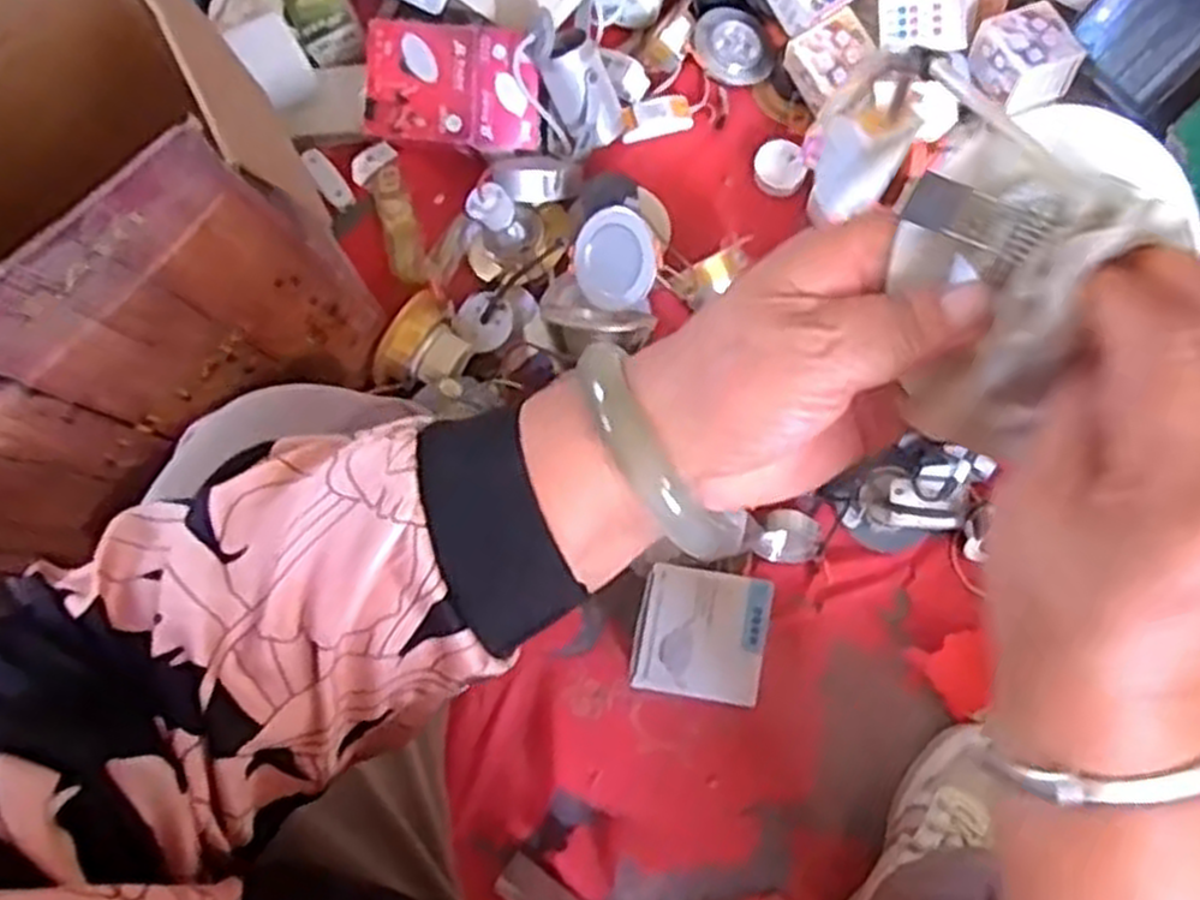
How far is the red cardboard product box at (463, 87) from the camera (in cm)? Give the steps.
Endpoints: (365, 87), (539, 87)
Real size ~ 15.7 cm
Size in the image = 539 - 365 = 174 px
Focal length ~ 950 px
Distance from the camera = focal length * real size / size in the image = 950 * 15.7 / 174 = 85.7 cm
